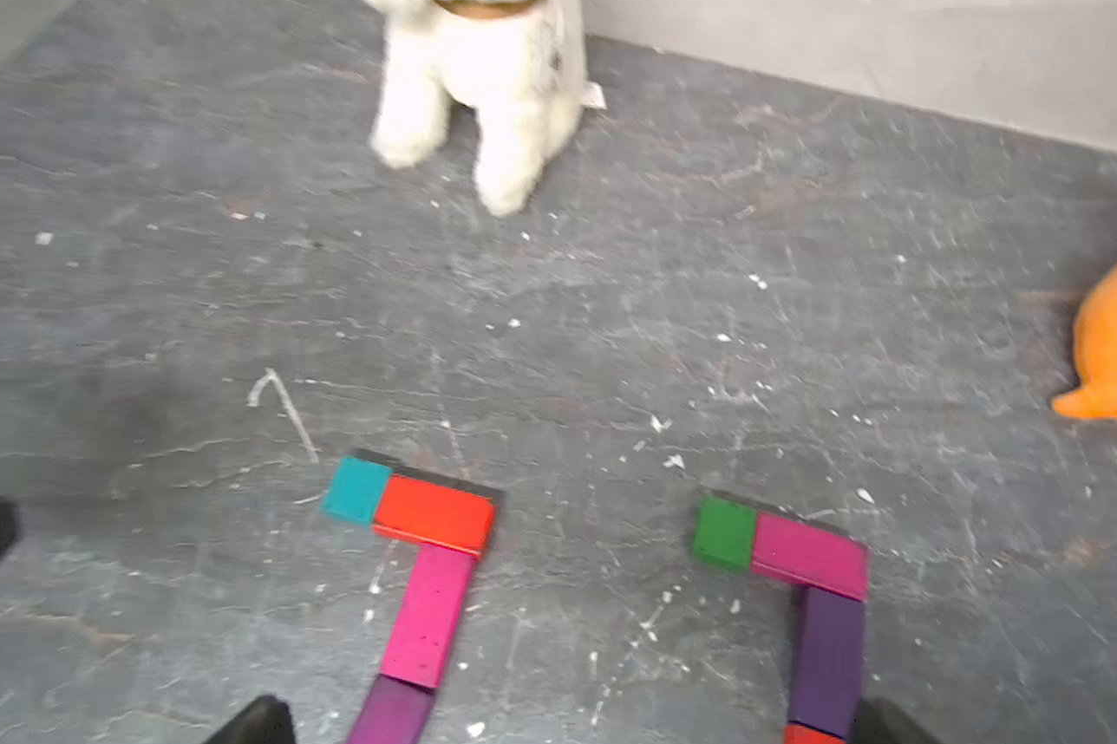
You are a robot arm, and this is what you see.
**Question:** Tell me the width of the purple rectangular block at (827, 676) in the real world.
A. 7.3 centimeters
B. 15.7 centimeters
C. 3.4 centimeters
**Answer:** C

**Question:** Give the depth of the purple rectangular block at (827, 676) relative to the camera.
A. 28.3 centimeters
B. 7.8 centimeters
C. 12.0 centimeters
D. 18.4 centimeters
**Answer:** A

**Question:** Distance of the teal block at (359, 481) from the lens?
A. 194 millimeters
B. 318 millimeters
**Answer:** B

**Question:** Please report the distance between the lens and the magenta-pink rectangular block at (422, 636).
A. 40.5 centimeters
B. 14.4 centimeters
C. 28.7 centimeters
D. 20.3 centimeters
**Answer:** C

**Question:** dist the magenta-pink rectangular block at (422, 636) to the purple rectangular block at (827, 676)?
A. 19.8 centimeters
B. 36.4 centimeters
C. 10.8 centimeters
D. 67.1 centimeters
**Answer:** A

